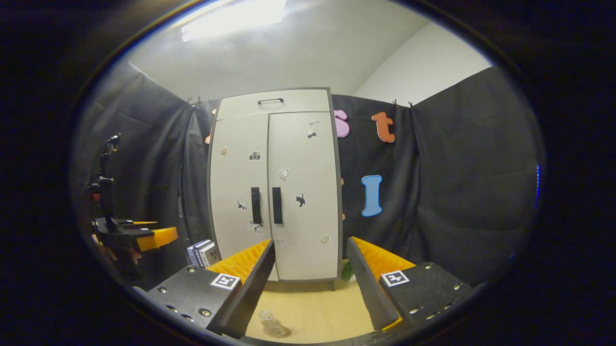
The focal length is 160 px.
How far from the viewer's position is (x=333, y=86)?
6.910ft

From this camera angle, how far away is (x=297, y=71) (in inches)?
66.70

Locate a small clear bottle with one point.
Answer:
[271,323]

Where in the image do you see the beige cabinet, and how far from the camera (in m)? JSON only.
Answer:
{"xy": [274, 192], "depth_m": 0.545}

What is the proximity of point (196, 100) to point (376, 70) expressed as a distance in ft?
7.305

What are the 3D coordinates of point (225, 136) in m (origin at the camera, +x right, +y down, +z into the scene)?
(-0.340, -0.187, 0.551)

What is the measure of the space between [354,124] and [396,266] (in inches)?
41.57

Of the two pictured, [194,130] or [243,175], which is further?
[194,130]

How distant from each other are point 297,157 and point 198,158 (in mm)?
755

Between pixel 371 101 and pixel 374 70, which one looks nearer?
pixel 371 101

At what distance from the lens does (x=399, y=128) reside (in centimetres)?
100.8

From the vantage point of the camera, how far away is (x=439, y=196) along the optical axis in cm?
79.6

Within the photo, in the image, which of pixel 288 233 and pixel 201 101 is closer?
pixel 288 233

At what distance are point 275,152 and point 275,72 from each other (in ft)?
6.333

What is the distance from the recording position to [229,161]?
1.791 ft

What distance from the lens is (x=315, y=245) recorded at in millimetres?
554

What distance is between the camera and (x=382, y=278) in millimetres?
68

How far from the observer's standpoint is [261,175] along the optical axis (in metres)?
0.552

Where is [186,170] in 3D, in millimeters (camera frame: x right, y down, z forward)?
(-827, -48, 800)
